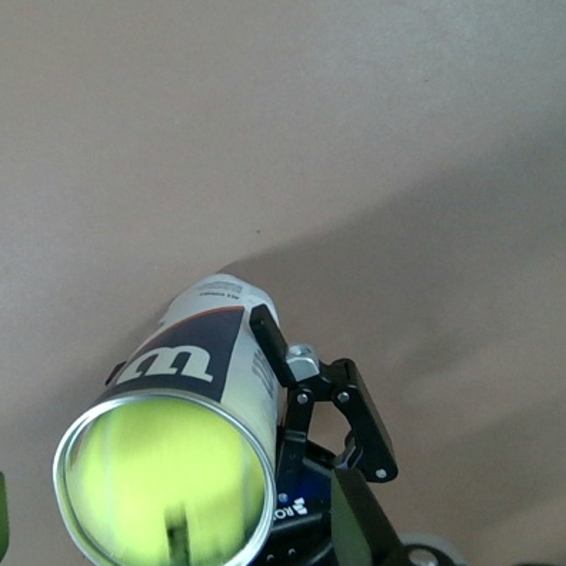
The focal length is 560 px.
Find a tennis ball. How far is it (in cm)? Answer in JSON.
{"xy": [166, 483], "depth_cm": 20.7}
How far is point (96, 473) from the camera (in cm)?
20.2
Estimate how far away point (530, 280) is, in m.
0.36
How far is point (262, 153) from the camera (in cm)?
35.9
